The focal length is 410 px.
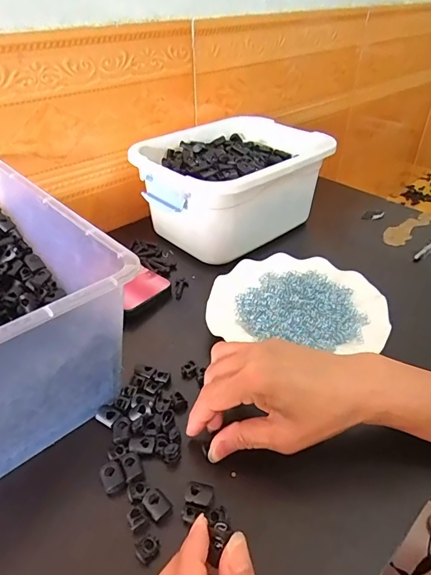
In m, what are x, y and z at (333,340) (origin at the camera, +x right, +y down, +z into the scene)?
(0.117, 0.053, 0.405)

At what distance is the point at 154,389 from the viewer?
369mm

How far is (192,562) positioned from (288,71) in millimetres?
715

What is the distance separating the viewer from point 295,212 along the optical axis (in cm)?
58.5

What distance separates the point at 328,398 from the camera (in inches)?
11.19

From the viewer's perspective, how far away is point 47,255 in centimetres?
40.5

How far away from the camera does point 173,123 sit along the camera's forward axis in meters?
0.598

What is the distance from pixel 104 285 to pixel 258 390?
12.7cm

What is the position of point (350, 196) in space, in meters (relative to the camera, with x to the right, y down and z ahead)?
(0.224, -0.151, 0.678)

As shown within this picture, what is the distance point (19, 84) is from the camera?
440 mm

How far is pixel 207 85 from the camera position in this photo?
0.611 metres

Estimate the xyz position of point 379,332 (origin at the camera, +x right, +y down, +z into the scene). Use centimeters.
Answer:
(16.3, 4.5, 40.6)

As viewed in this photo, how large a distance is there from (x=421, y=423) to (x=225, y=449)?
14.2cm

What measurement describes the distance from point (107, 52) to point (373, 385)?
1.551ft

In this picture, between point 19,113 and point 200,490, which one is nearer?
point 200,490

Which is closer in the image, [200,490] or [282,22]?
[200,490]

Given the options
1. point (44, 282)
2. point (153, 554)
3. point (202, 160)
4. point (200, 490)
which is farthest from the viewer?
point (202, 160)

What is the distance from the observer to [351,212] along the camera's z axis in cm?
63.6

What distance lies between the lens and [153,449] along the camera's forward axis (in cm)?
32.3

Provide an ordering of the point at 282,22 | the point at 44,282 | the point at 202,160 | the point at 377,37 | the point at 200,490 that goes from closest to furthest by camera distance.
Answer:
1. the point at 200,490
2. the point at 44,282
3. the point at 202,160
4. the point at 282,22
5. the point at 377,37

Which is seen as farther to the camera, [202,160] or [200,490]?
[202,160]

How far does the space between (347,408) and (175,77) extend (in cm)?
49.8

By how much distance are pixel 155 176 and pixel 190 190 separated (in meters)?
0.069
